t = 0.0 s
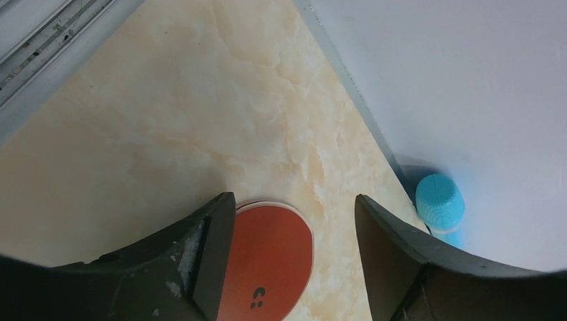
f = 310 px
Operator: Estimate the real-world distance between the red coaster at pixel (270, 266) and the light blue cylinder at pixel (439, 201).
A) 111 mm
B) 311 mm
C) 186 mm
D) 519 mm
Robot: C
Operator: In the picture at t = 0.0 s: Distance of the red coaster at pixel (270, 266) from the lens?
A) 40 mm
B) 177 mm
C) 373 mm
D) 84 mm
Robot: B
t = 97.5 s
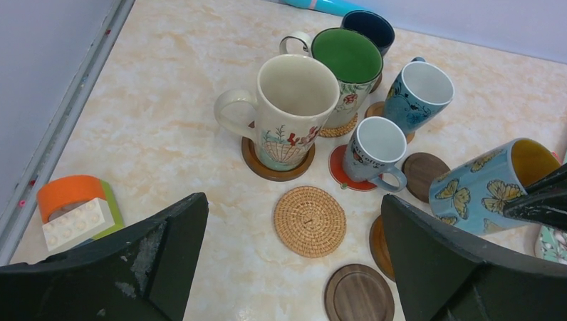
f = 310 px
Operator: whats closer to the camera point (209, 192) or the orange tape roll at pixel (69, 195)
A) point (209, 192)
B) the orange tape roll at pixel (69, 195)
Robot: B
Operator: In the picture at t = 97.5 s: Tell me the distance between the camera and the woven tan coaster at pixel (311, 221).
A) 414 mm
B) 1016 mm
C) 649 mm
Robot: A
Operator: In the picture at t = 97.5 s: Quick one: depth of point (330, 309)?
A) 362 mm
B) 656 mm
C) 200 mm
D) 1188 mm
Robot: A
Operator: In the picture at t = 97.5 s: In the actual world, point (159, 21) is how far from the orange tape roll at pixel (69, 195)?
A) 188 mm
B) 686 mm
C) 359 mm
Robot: C
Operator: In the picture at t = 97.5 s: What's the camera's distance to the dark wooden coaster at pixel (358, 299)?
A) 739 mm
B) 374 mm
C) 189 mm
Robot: B
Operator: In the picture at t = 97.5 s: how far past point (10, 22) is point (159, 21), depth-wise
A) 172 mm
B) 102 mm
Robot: A
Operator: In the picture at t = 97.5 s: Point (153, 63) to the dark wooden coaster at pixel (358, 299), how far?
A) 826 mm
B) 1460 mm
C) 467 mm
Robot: C
